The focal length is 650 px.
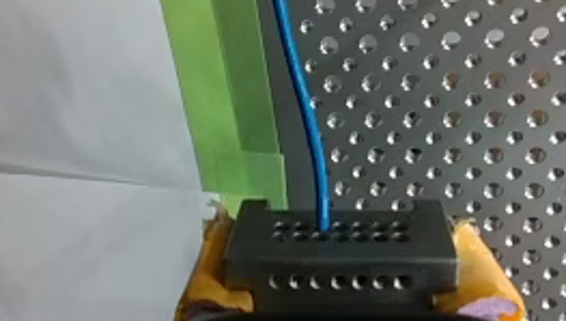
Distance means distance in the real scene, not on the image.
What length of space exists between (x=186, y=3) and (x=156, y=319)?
224mm

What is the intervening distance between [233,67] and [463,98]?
119mm

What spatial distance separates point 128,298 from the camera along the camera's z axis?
0.45 metres

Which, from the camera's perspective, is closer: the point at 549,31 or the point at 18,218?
the point at 549,31

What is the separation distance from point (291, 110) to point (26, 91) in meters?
0.16

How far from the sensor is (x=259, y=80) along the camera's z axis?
34.0cm

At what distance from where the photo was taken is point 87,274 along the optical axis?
449mm

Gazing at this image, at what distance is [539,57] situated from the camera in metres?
0.29

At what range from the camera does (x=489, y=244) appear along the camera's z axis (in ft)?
1.13

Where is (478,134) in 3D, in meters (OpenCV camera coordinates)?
(0.099, -0.013, 0.321)

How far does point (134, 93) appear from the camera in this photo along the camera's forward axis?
366 mm

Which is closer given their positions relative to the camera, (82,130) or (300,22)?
(300,22)

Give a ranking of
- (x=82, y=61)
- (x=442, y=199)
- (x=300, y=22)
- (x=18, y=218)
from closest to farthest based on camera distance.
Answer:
(x=300, y=22)
(x=442, y=199)
(x=82, y=61)
(x=18, y=218)

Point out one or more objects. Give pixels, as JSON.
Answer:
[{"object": "black connector", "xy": [341, 246]}, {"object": "thin blue cable", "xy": [298, 76]}]

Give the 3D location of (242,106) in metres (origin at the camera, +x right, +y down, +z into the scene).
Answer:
(-0.022, -0.029, 0.350)

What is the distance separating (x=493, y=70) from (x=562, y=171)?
0.210 ft

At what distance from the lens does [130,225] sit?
16.26 inches

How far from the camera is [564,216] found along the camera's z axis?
32.6cm
